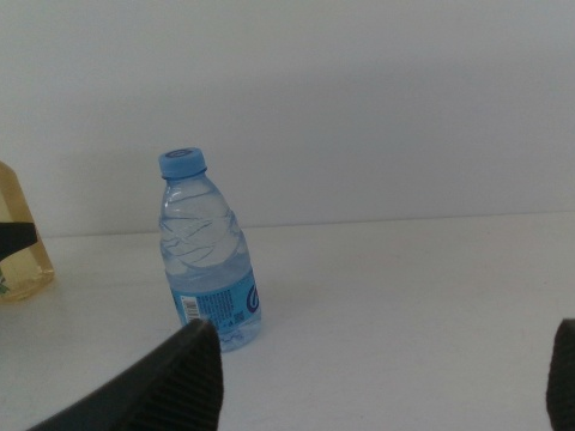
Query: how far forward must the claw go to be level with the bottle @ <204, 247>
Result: About 10.7 inches.
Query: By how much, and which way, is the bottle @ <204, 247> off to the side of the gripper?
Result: 4.8 inches to the left.
